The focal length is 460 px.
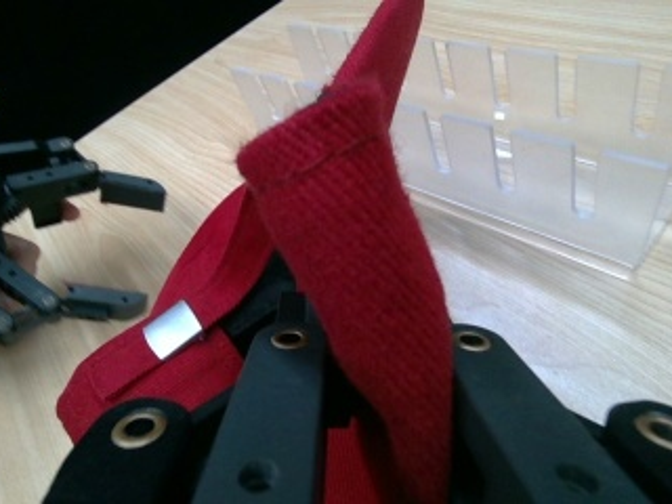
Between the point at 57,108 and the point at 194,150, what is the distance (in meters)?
0.471

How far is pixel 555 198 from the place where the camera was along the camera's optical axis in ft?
0.745

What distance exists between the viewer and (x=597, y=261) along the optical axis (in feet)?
0.778

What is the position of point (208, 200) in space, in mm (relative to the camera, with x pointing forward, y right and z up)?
(364, -103, 41)

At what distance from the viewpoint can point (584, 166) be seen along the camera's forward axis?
8.08 inches

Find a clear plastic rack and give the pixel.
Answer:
[544, 148]

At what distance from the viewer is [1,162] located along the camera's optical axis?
0.248m

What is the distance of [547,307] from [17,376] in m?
0.333

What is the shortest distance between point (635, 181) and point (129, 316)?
29.0 cm

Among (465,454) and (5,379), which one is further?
(5,379)

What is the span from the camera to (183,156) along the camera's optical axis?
418 mm

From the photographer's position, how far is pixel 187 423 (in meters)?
0.061

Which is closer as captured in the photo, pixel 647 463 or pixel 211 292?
pixel 647 463

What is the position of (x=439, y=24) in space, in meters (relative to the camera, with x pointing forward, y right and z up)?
(0.441, 0.099, 0.219)

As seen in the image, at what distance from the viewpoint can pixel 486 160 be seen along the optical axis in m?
0.241

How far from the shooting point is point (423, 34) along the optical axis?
43.5 centimetres

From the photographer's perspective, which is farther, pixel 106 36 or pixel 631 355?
pixel 106 36

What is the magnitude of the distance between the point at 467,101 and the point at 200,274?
220 millimetres
